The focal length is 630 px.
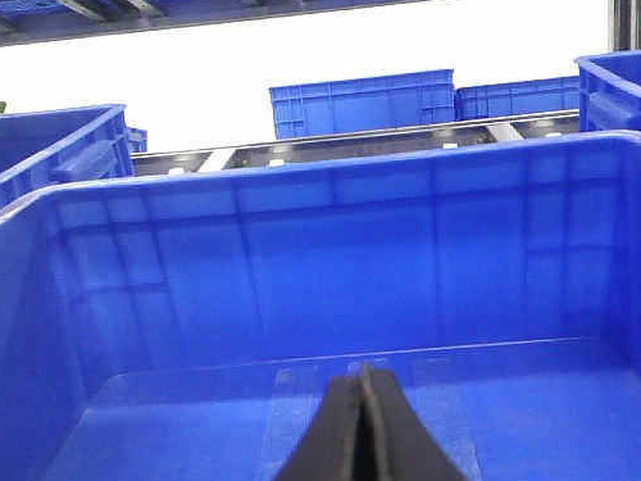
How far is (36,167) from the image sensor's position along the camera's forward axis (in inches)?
21.84

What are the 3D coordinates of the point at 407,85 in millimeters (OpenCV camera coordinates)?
(201, -360, 1463)

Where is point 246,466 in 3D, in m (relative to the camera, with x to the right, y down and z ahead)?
(-0.047, 0.144, 0.406)

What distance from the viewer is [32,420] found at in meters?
0.413

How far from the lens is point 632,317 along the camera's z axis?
43.5 cm

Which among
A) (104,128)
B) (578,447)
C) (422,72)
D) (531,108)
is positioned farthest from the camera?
(531,108)

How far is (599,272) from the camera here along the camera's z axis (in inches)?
17.98

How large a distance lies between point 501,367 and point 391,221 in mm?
136

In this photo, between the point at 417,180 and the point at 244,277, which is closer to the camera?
the point at 417,180

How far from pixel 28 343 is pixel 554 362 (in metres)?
0.363

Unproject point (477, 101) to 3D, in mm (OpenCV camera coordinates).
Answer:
(449, -395, 1792)

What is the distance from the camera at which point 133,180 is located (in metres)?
0.457

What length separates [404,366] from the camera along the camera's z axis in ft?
1.566

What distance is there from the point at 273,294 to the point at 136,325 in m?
0.111

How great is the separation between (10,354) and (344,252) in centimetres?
22.4

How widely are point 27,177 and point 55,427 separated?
8.48 inches

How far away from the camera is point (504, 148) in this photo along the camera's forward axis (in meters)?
0.427

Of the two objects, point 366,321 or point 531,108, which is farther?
point 531,108

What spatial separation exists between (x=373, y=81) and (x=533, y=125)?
1.598ft

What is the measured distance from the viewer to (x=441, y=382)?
45.5 centimetres

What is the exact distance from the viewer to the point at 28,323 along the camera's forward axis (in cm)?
42.0

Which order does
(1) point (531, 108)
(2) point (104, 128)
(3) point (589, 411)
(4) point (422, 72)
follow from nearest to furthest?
(3) point (589, 411), (2) point (104, 128), (4) point (422, 72), (1) point (531, 108)

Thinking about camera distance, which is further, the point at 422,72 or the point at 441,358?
the point at 422,72
